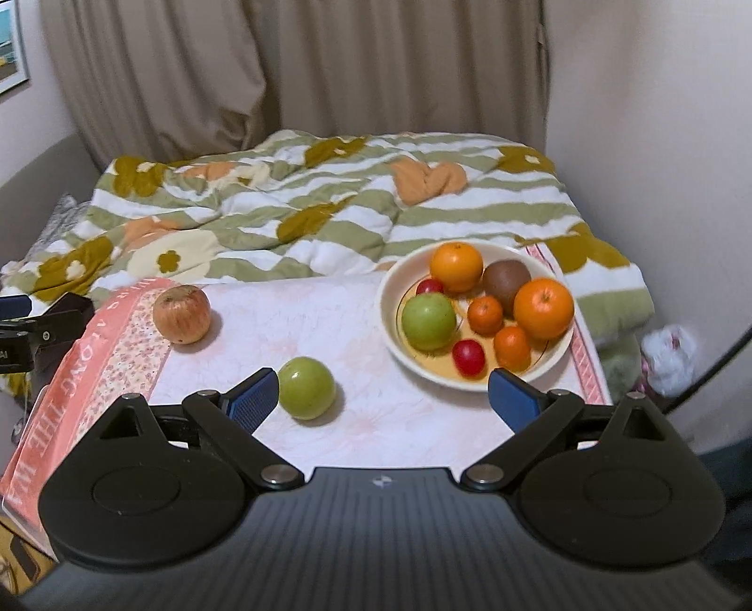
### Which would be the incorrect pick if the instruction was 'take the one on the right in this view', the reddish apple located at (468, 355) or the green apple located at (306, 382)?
the green apple

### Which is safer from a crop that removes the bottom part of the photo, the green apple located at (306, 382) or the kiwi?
the kiwi

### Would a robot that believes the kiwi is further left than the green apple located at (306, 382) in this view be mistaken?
yes

